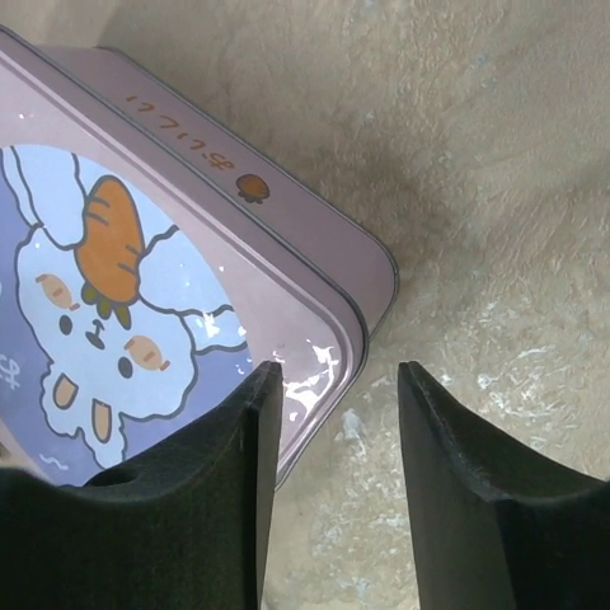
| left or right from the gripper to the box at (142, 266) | left |
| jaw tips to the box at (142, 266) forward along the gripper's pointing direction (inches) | 1.9 |
